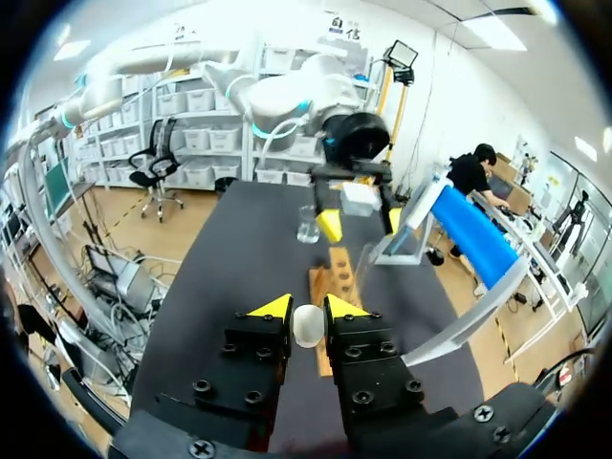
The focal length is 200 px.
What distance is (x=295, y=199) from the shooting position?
74.1cm

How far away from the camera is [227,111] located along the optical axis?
1.60 meters

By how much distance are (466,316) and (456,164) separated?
1659mm

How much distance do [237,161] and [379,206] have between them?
1847mm

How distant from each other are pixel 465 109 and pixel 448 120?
39.4cm

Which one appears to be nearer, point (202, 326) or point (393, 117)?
point (202, 326)

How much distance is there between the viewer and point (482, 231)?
0.23 metres

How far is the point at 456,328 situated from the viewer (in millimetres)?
213

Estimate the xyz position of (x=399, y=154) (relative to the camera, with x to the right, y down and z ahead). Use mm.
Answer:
(1162, -899, 2348)

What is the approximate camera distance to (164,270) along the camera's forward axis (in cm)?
119.7

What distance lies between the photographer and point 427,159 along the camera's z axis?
2376mm

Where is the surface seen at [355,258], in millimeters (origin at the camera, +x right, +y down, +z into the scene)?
(119, 94, 521)

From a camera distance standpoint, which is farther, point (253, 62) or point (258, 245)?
point (253, 62)

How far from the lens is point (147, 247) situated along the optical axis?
52.09 inches

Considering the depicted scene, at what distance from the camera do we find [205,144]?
5.743 feet

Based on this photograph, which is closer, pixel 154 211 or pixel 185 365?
pixel 185 365

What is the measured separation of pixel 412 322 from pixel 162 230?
1.98 meters

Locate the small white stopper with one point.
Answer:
[306, 326]
